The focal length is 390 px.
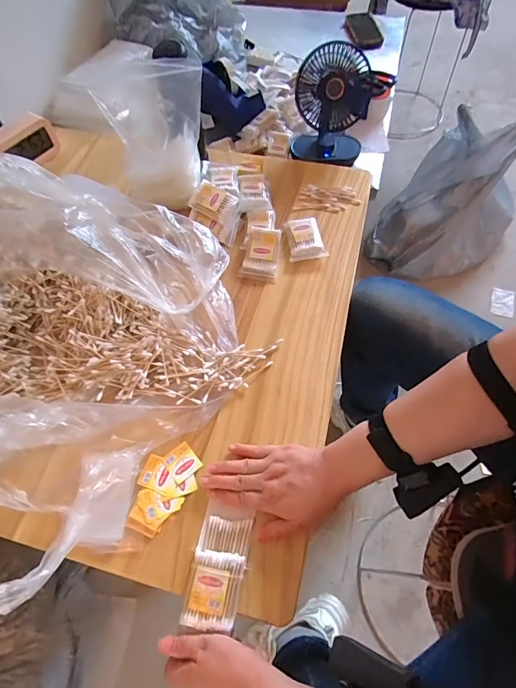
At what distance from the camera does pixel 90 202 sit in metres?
0.543

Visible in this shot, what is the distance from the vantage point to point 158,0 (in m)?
1.038

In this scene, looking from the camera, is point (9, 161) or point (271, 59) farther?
point (271, 59)

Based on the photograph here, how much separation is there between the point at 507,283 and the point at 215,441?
113.1 centimetres

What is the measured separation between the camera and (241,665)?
37.5cm

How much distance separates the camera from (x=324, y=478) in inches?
17.55

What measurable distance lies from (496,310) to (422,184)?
0.448m

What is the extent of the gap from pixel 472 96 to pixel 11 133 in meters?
1.848

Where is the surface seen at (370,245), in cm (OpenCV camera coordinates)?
(38.1, -33.1, 132.4)

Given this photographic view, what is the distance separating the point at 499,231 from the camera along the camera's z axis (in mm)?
1269

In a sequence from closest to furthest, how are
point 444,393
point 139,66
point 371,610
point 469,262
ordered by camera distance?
point 444,393 → point 139,66 → point 371,610 → point 469,262

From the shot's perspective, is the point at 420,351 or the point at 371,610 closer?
the point at 420,351

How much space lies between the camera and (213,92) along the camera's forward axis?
917mm

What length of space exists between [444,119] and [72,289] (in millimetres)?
1687

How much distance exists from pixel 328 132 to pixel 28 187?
578mm

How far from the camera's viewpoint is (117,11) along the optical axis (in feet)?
3.302

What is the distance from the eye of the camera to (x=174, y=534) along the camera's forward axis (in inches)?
18.72

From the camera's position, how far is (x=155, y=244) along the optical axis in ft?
1.996

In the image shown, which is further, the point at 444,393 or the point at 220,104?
the point at 220,104

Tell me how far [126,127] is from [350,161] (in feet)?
1.551

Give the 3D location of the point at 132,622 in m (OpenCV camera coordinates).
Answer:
(-0.276, 0.614, 0.865)

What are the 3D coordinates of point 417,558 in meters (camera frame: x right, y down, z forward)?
(0.363, 0.486, 0.890)

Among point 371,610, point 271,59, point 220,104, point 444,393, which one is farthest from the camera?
point 271,59
